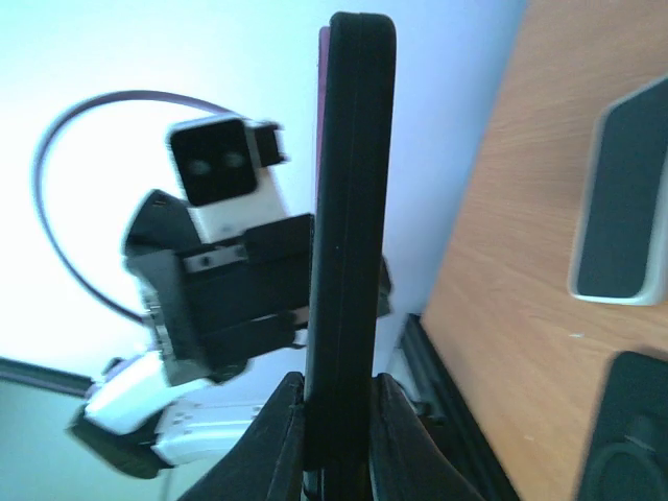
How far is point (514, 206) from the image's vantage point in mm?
451

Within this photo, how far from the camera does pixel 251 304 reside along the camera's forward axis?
21.7cm

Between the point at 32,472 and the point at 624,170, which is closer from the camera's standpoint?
the point at 624,170

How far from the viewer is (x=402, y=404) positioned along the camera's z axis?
72mm

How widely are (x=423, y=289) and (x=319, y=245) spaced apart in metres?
0.694

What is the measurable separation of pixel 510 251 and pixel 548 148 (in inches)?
4.32

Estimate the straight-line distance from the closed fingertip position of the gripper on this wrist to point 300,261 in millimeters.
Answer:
128

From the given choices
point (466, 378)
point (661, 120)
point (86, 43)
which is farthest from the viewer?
point (86, 43)

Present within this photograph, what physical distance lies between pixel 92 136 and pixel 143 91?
0.110 metres

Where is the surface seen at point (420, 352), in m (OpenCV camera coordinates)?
(0.131, 0.157, 0.617)

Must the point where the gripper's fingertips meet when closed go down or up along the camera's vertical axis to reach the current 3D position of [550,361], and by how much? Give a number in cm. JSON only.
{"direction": "down", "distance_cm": 5.7}

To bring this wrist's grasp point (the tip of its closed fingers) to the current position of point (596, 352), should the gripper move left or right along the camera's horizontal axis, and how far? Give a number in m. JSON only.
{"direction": "right", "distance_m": 0.179}

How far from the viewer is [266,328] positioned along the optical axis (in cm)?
21.7

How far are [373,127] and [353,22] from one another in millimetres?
18

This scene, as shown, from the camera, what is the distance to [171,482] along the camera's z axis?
0.899 m

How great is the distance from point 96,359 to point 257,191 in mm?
718

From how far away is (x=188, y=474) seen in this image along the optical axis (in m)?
0.892

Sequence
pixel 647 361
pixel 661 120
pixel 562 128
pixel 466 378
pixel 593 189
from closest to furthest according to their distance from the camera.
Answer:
pixel 647 361
pixel 661 120
pixel 593 189
pixel 562 128
pixel 466 378

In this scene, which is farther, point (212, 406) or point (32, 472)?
point (32, 472)

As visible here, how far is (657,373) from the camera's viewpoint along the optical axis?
0.711ft

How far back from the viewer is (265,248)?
216mm

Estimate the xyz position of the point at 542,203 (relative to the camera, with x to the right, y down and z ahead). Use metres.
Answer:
(0.203, -0.044, 0.394)

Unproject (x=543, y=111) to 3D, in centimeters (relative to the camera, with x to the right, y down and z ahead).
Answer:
(22.8, -14.9, 44.0)

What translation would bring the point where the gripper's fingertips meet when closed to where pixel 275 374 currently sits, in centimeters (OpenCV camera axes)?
(-11.2, 20.5, 67.7)

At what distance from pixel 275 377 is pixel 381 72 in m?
0.767

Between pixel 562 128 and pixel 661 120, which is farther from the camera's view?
pixel 562 128

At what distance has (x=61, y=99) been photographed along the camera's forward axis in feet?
2.122
